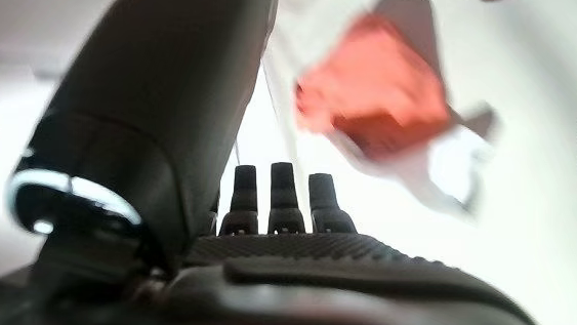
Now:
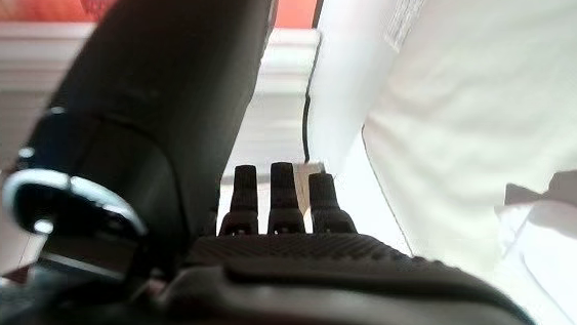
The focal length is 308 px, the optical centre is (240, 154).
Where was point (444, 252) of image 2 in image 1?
[292, 112]
